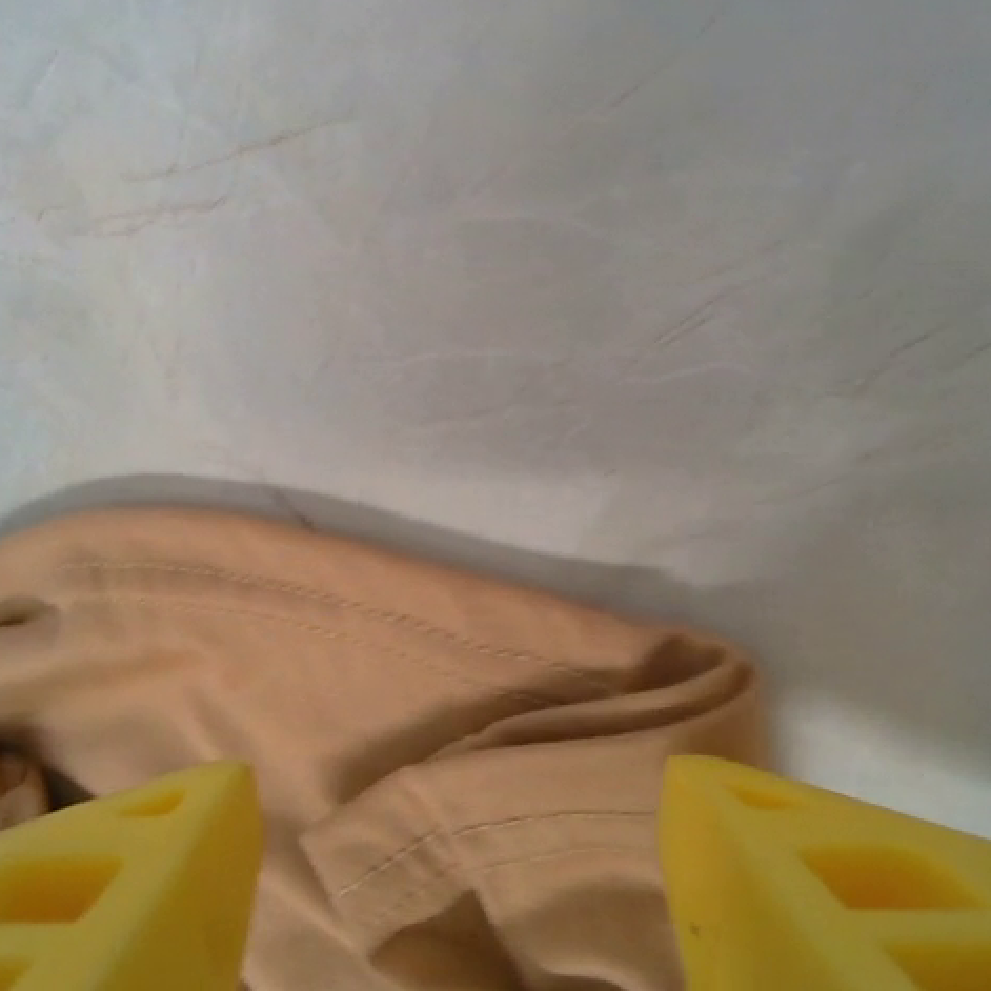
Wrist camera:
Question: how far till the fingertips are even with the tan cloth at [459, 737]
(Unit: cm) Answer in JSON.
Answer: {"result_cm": 2.8}

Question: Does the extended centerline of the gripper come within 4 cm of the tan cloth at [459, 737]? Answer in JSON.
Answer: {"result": true}

